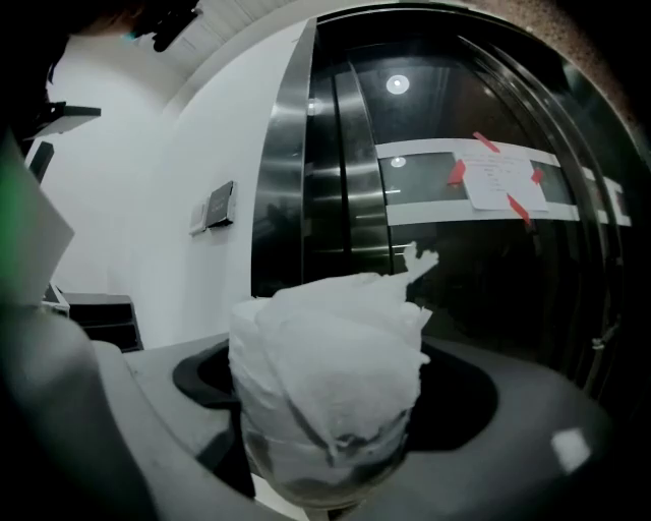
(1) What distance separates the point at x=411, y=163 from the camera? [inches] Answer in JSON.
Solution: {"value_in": 13.1}
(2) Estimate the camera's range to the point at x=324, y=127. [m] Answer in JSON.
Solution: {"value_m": 0.418}
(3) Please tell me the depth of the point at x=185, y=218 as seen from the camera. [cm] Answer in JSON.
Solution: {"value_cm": 35.3}
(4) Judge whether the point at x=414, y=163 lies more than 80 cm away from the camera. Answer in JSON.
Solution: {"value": false}
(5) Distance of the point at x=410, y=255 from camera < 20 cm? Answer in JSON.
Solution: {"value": false}
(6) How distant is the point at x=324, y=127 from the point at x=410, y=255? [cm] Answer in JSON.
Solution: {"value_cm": 48.2}
